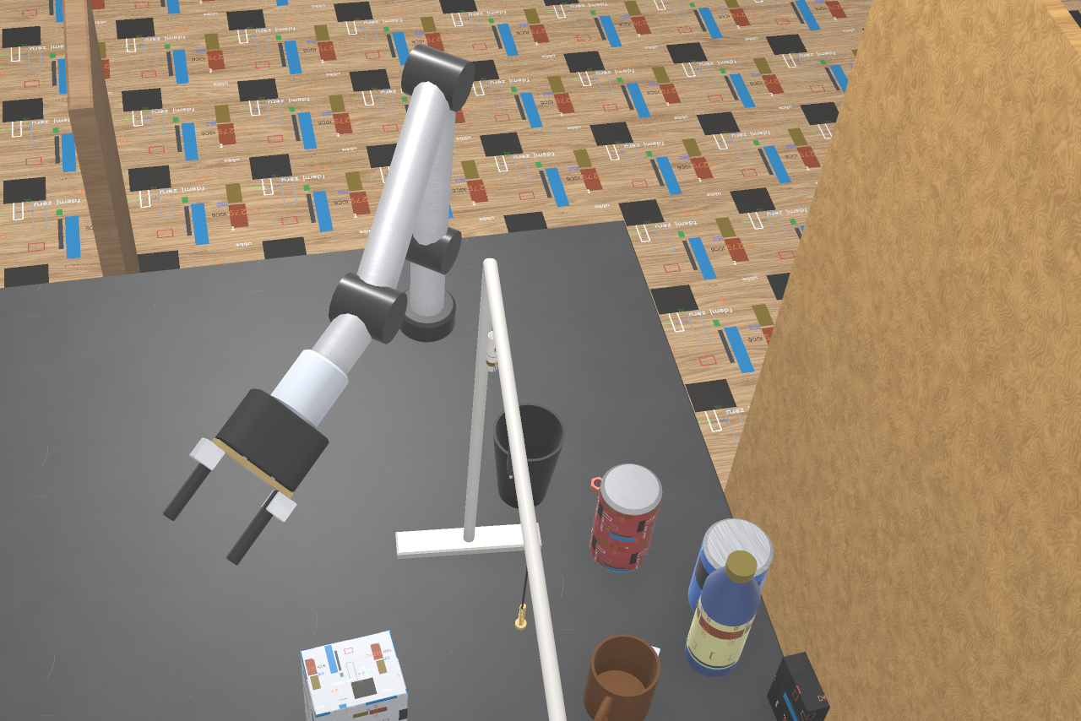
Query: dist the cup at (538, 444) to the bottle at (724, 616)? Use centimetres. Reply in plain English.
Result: Approximately 32 cm.
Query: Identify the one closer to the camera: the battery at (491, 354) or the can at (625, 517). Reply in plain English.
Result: The battery is nearer.
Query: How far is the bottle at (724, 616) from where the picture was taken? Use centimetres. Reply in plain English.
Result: Somewhere near 150 cm.
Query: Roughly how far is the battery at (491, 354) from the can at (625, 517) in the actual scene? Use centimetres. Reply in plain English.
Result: roughly 35 cm
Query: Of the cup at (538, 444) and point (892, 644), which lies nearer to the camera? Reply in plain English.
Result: The cup at (538, 444) is closer to the camera.
